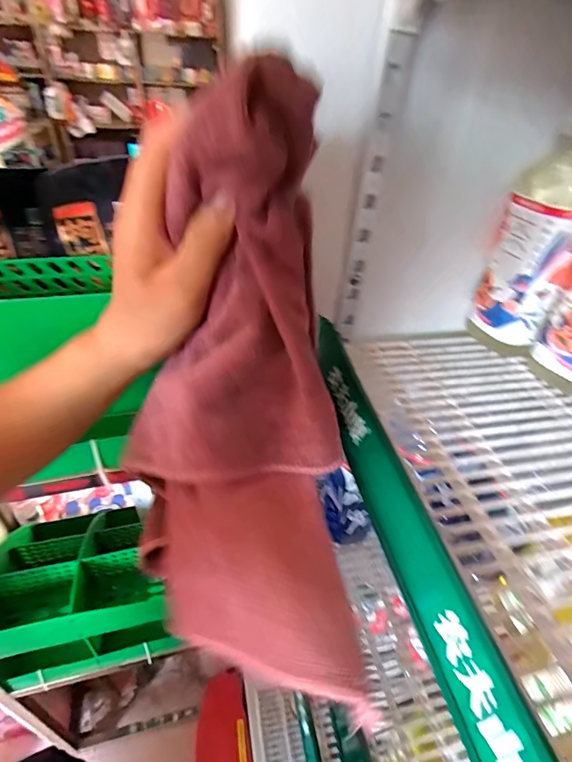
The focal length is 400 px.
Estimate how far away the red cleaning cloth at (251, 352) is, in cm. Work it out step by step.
Endpoints: (251, 54), (311, 696)
Real size ≈ 33.8 cm
Apparent size = sqrt((311 - 251)^2 + (696 - 54)^2) = 645 px
Depth = focal length * real size / apparent size = 400 * 33.8 / 645 = 21.0 cm
